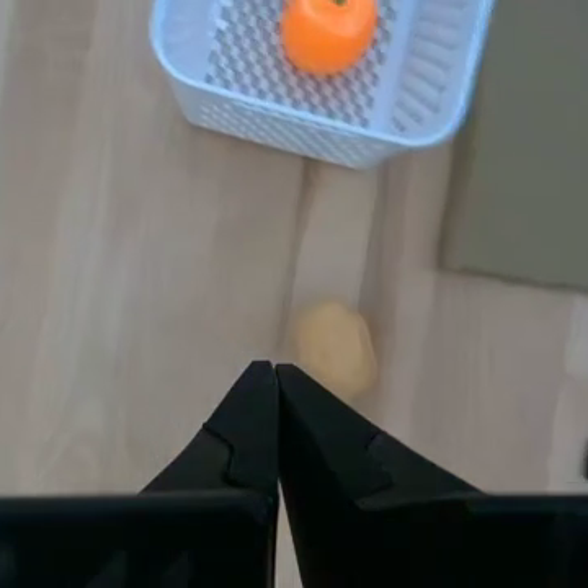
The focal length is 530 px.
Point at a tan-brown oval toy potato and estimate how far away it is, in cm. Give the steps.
Position in the image: (334, 342)
Edge pixels: (302, 313), (373, 383)
Span in the image = √((373 − 302)² + (383 − 313)²) = 100 px
True span ≈ 5.7 cm
Distance = focal length × true span ÷ span in the image = 530 × 5.7 ÷ 100 = 30.2 cm
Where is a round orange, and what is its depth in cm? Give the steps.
Position in the image: (327, 25)
Edge pixels: (281, 37), (373, 37)
Span in the image = 373 − 281 = 92 px
True span ≈ 5.0 cm
Distance = focal length × true span ÷ span in the image = 530 × 5.0 ÷ 92 = 28.8 cm
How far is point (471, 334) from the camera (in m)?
0.337
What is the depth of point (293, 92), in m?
0.327
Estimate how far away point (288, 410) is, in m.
0.085
